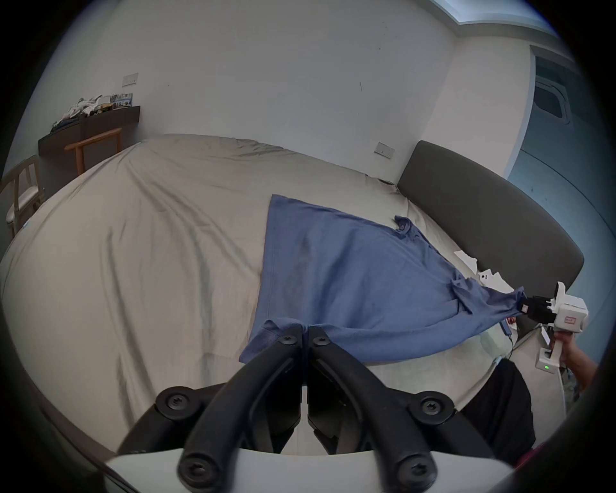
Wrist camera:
Distance of the surface at (307, 228) relative to the surface at (293, 99) (centimetres)? Leave out the unit.
110.4

Which sits closer to the camera, the surface at (337, 160) or the surface at (293, 99), in this frame?
surface at (293, 99)

Estimate the distance between the camera and the surface at (295, 164). Give it in centimetres. Leave out the unit.
91.8

Estimate how far from the lens the surface at (154, 247) is. Give it in centimetres. Leave out the unit.
25.1

What is the distance between the camera and the surface at (457, 248) (centimetres)? Leave out the unit.
80.1

Let me know whether the surface at (293, 193) is farther from the camera than 140 cm. (yes/no)
no

Give an estimate of the distance between the surface at (154, 247) and the surface at (295, 164). Give it in centimetres. Leave out the unit.
82.9

